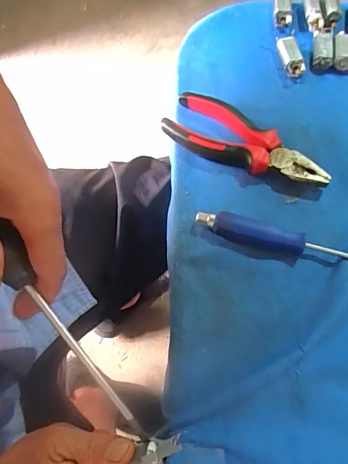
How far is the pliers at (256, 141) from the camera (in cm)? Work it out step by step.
Edge pixels: (178, 99), (330, 181)
Real span across the view ≈ 15.7 cm
Span in pixels = √((330 - 178)² + (181 - 99)²) = 173 px
Focal length ≈ 380 px
Depth = focal length · real span / span in pixels = 380 · 15.7 / 173 = 34.5 cm
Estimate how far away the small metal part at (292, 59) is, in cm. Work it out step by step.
Edge pixels: (283, 36), (299, 77)
Real span across the view ≈ 4.5 cm
Span in pixels = √((299 - 283)² + (77 - 36)²) = 44 px
Depth = focal length · real span / span in pixels = 380 · 4.5 / 44 = 38.9 cm
